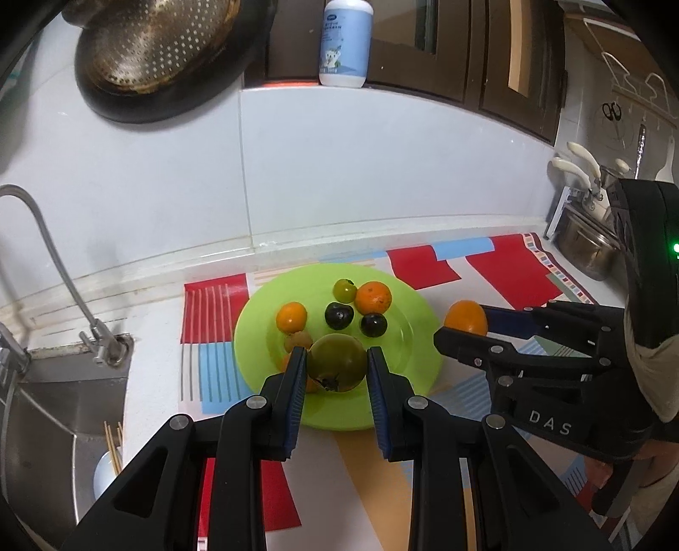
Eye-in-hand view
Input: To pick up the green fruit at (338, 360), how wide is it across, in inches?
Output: ~1.0 inches
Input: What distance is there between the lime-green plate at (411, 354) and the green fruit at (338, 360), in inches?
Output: ~6.6 inches
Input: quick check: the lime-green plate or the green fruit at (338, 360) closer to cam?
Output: the green fruit
